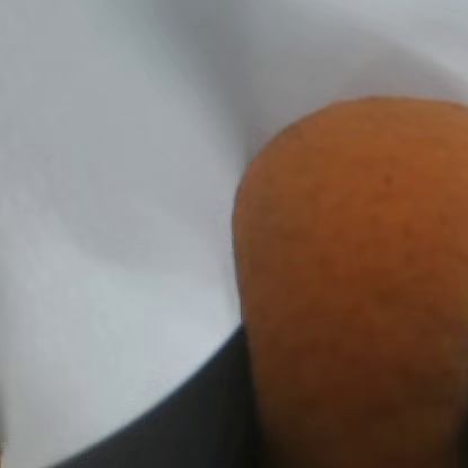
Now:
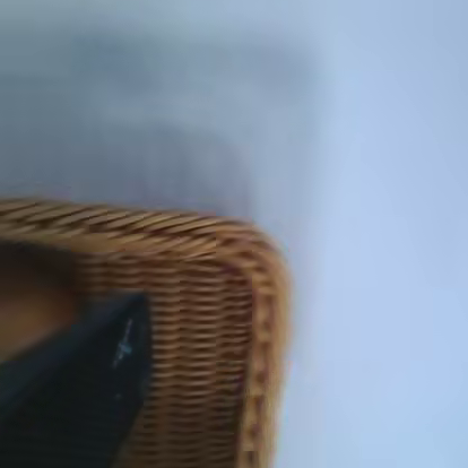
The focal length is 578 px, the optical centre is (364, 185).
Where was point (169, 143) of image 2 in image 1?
out of view
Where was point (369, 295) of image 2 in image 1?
[81, 149]
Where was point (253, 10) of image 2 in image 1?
out of view
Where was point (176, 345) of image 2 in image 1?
out of view
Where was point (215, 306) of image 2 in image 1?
out of view
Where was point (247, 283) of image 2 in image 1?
out of view
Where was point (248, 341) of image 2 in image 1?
out of view
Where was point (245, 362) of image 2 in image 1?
out of view
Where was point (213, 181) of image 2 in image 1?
out of view
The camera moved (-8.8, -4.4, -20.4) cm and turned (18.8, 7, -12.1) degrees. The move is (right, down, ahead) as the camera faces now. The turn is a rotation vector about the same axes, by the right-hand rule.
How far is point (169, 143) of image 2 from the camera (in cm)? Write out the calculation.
In image 1: out of view, so can't triangulate
Depth by eye ≈ 33.3 cm
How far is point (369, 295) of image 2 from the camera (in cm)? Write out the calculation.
In image 1: (81, 149)
Lens distortion: small
Without the rotation = (81, 149) rotated by (-18.8, -7, 12.1) degrees = (-24, 272)
Disparity in x = -24 − 369 = -393 px
Pixels from centre = -24 − 364 = -388 px
Depth = (focal length × move right − pixels from centre × move ahead) / disparity = (578 × (-8.8) − (-388) × (-20.4)) / (-393) = (-5086.4 − 7915.2) / (-393) = -13001.6 / (-393) = 33.1 cm
